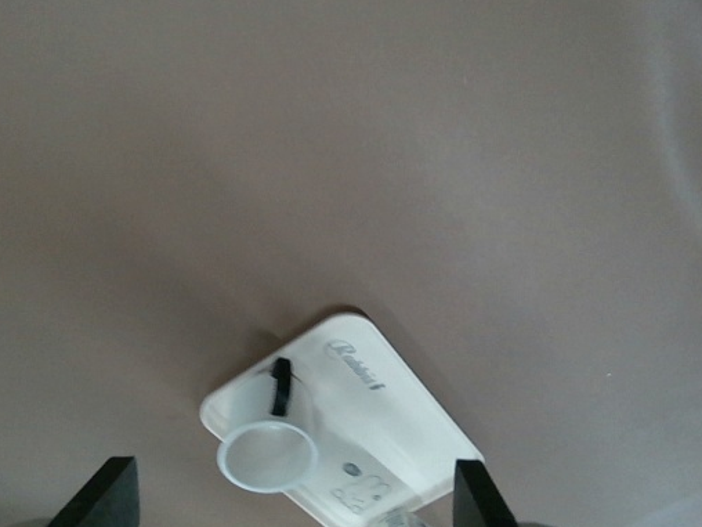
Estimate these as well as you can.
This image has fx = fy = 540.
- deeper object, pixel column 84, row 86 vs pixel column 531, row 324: pixel column 531, row 324
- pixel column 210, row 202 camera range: 0.479 meters
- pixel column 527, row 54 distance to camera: 0.460 meters
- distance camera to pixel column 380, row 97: 0.459 meters
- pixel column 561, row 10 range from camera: 0.448 meters
